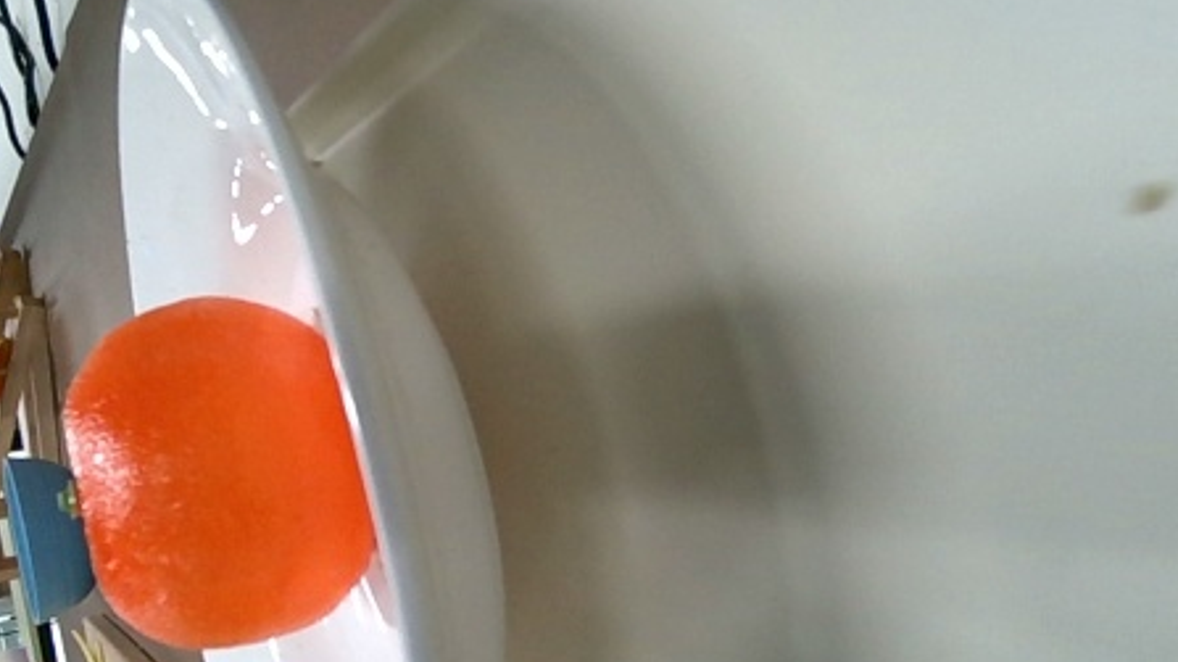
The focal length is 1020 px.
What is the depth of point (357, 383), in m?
0.126
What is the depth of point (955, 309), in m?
0.113
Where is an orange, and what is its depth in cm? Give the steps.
Pixel: (212, 441)
Edge pixels: (176, 305), (255, 639)
Apparent size = √((255 − 176)² + (639 − 305)²) = 343 px
True size ≈ 6.6 cm
Distance from the camera = focal length × true size / apparent size = 1020 × 6.6 / 343 = 19.6 cm
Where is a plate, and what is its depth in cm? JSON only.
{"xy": [235, 217], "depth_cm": 23.2}
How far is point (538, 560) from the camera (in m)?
0.197
